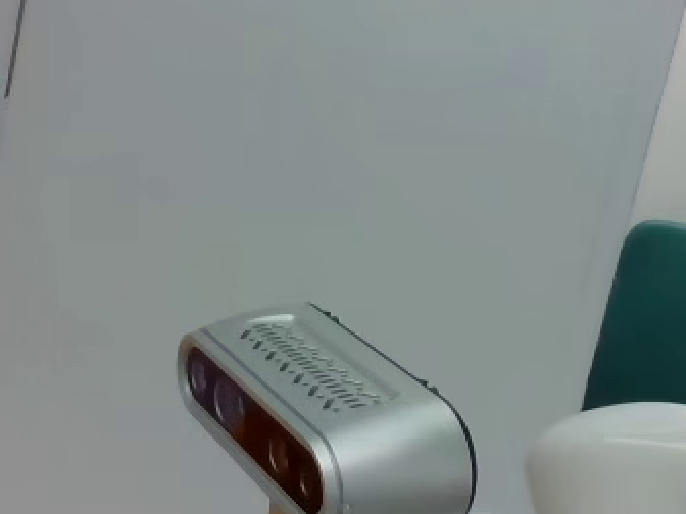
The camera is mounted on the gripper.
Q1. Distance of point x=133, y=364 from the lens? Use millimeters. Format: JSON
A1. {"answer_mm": 804}

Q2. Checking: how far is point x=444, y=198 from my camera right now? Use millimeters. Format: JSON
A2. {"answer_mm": 763}

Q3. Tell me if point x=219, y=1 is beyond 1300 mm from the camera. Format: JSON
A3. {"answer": false}

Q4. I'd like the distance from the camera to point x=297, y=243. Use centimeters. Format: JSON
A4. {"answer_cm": 77.9}

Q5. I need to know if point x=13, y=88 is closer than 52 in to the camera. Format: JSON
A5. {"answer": true}

